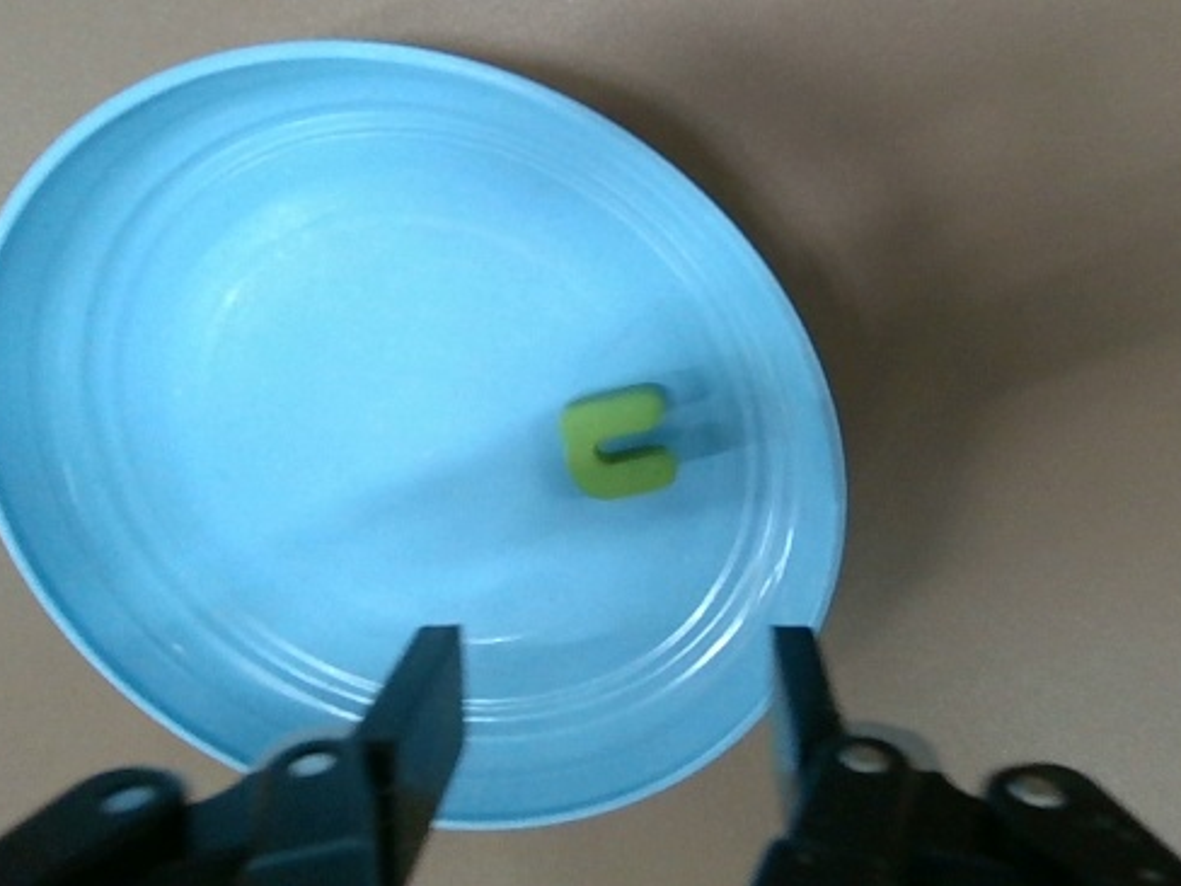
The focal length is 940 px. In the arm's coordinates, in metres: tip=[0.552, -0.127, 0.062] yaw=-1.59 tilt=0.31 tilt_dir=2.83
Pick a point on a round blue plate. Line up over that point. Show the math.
Round blue plate: pixel (158, 260)
Spot straight below the gripper: (652, 483)
Offset right in the picture ≈ -0.112 m
Offset up in the picture ≈ 0.054 m
Picture right, in the arm's axes = (cos(yaw), sin(yaw)) = (cos(-1.59), sin(-1.59)) = (-0.019, -1.000)
Picture up, in the arm's axes = (-sin(yaw), cos(yaw)) = (1.000, -0.019)
Move = offset right * picture right + offset up * picture up = -0.112 * (-0.019, -1.000) + 0.054 * (1.000, -0.019) = (0.056, 0.111) m
Goal = tip + move = (0.552, -0.127) + (0.056, 0.111) = (0.608, -0.016) m
Length of the move = sqrt(0.056^2 + 0.111^2) = 0.124 m
Lined up before the move (within 0.02 m)? 0.124 >= 0.02, so no
